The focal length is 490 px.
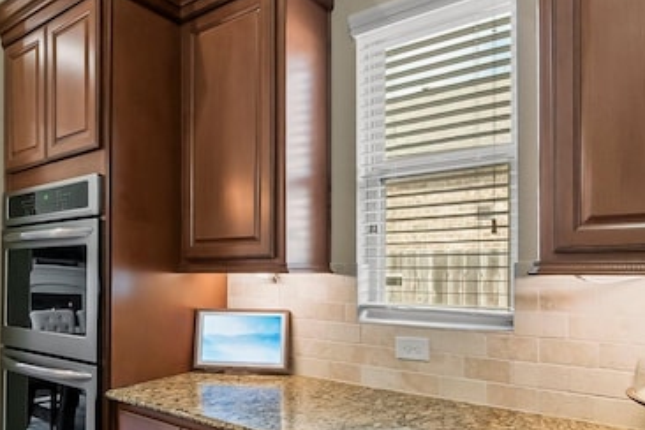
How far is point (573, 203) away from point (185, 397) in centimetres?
133

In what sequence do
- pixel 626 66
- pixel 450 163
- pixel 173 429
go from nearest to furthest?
pixel 626 66 < pixel 173 429 < pixel 450 163

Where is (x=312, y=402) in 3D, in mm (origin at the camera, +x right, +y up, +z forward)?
(-37, -647, 1642)

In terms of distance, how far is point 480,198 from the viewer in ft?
5.72

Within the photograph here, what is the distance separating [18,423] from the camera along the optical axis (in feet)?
6.51

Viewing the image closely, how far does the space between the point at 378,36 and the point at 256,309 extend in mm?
1221

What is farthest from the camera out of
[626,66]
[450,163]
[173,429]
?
[450,163]

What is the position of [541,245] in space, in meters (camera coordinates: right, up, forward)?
(0.52, -0.08, 1.22)

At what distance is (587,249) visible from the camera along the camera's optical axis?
45.8 inches

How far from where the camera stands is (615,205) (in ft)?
3.73

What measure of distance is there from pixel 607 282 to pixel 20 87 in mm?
2411

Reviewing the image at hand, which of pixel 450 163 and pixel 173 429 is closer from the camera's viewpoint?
pixel 173 429

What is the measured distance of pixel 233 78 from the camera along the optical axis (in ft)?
6.30

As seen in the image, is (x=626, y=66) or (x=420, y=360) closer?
(x=626, y=66)

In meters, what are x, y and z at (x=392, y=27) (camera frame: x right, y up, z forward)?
(0.25, 0.69, 1.93)

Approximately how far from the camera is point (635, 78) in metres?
1.14

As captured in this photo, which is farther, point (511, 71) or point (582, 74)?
point (511, 71)

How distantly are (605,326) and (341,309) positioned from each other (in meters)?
0.90

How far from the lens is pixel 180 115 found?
6.76 feet

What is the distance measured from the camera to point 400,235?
6.20 ft

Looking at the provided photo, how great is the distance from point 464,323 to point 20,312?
1.83 metres

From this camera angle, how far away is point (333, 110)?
2.04 m

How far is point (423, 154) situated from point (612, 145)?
0.75 metres
